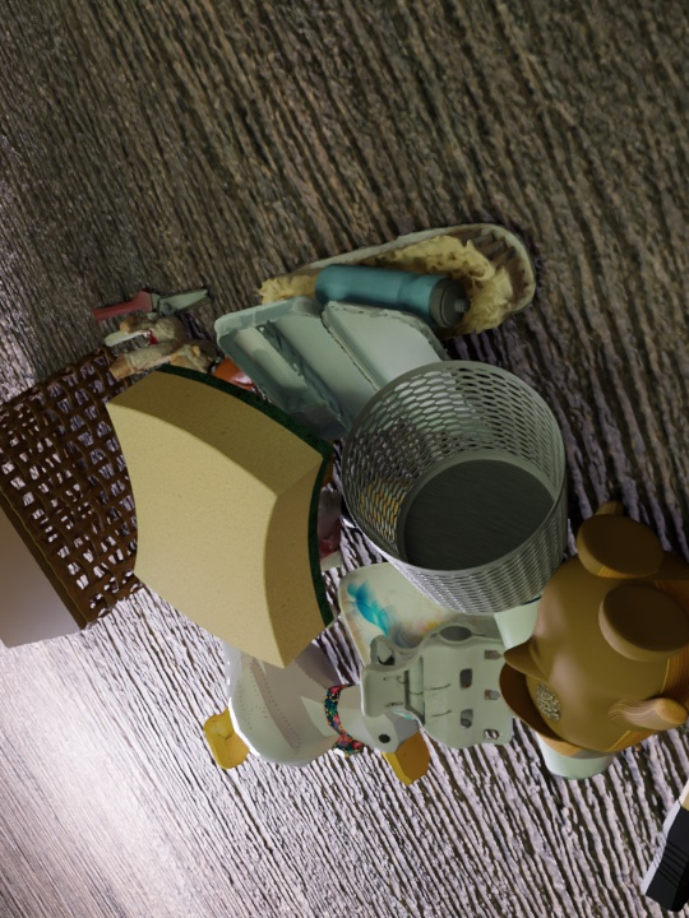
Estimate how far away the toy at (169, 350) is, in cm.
118.9
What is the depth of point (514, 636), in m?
1.00
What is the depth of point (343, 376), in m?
0.92
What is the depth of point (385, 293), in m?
0.86
